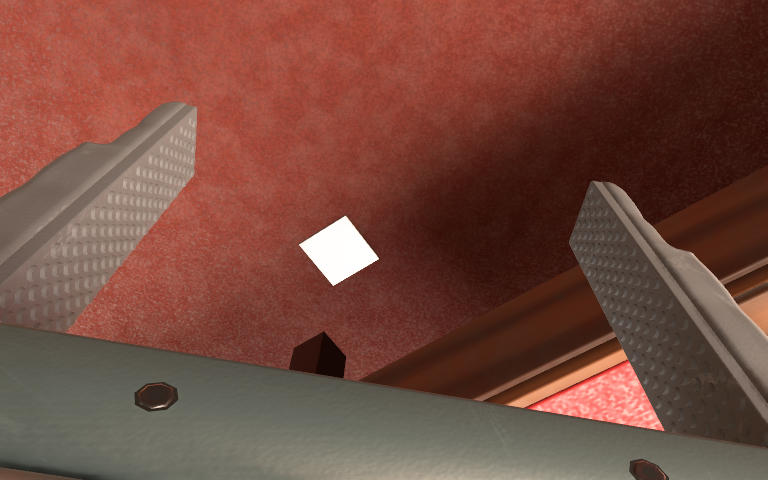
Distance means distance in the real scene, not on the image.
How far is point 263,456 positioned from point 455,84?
3.599ft

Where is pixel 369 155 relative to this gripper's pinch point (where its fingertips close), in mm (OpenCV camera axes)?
(-30, -139, 971)

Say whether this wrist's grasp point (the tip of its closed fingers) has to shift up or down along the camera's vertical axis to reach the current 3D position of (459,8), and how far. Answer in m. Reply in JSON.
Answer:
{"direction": "up", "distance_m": 0.370}

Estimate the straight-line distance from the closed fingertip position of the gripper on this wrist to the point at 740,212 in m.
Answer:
0.375

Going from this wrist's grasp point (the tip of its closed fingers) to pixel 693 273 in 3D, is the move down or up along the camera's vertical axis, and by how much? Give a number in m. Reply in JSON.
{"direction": "down", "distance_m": 0.029}

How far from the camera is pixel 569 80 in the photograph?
3.620ft

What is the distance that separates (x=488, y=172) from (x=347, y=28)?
0.370 metres

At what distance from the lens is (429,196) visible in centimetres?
121.4

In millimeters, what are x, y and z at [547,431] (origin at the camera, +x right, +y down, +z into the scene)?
(20, 24, 78)

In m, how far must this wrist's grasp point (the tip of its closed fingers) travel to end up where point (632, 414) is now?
0.350

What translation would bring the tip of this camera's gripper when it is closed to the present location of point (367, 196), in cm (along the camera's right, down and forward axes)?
(-3.5, -6.4, 101.0)

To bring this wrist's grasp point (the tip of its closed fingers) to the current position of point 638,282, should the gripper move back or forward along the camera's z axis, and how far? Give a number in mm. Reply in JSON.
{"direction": "back", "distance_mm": 48}

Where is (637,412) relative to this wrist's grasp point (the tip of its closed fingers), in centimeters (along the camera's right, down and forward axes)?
(18.6, 14.9, 25.7)

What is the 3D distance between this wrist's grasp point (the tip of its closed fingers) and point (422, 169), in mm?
990

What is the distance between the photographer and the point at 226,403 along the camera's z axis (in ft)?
0.236

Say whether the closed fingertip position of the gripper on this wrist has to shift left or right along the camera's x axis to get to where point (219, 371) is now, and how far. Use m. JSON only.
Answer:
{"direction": "left", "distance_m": 0.023}

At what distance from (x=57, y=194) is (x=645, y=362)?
138 mm

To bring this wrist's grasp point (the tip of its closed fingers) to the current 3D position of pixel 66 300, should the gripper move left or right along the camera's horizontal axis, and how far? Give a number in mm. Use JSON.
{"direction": "left", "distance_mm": 67}

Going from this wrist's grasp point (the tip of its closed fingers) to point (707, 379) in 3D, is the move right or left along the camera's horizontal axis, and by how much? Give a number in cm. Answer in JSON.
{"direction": "right", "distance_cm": 6.2}

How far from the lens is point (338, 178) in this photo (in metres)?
1.202
